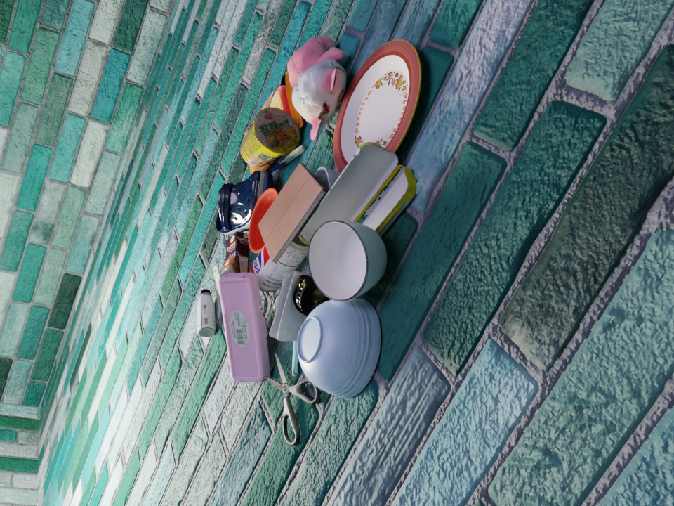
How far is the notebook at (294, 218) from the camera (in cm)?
109.3
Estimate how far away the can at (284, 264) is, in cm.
115.6
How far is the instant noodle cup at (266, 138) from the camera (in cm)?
129.1
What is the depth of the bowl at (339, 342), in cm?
93.5
